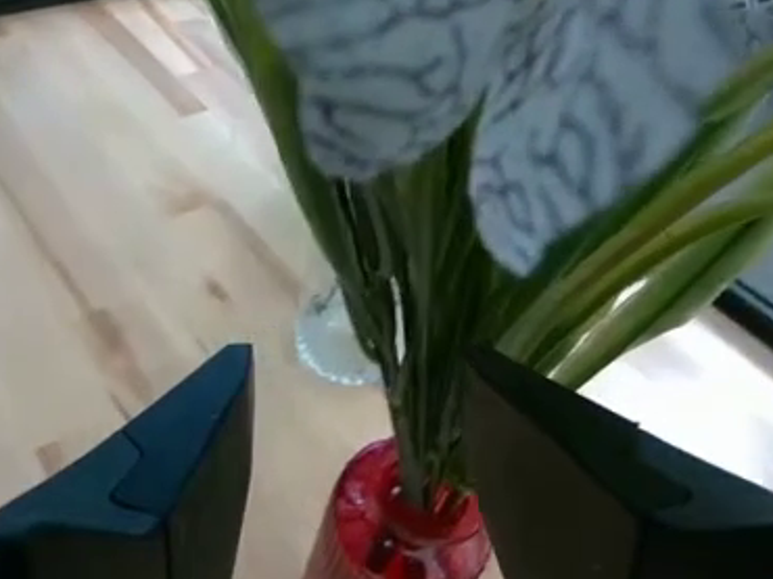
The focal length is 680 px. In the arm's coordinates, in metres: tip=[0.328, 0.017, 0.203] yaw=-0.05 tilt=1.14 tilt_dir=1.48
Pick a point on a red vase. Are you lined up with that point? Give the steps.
Red vase: pixel (400, 534)
Going straight down, the gripper lands at: (373, 379)
Gap right in the image ~ 0.023 m
Gap up in the image ~ 0.014 m, after correcting for the viewing angle (in raw pixels, the point is below the landing spot)
Image right, in the arm's axes = (cos(yaw), sin(yaw)) = (cos(-0.05), sin(-0.05)) = (0.999, -0.050)
Image up, in the arm's axes = (-sin(yaw), cos(yaw)) = (0.050, 0.999)
Move = gap right * image right + gap up * image up = 0.023 * (0.999, -0.050) + 0.014 * (0.050, 0.999) = (0.024, 0.013) m
Target = tip + move = (0.328, 0.017) + (0.024, 0.013) = (0.352, 0.030) m
Length of the move = sqrt(0.024**2 + 0.013**2) = 0.027 m
Lined up (within 0.02 m)? 0.027 >= 0.02, so no
